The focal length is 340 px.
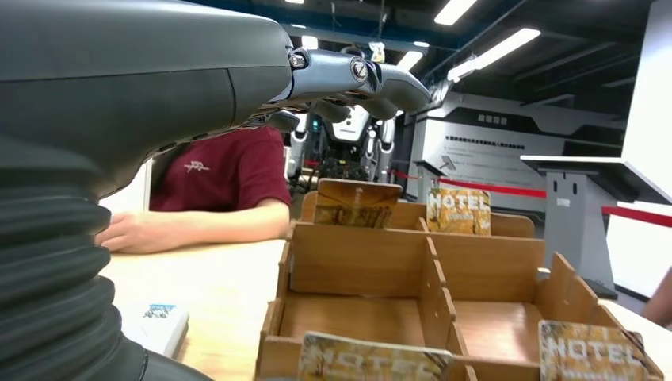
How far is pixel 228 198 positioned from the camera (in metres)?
0.831

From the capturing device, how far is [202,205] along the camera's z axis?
83.2 centimetres

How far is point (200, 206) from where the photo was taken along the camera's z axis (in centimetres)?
83.2

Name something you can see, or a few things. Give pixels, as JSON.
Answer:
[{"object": "reader", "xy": [154, 325]}, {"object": "tray", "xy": [428, 286]}]
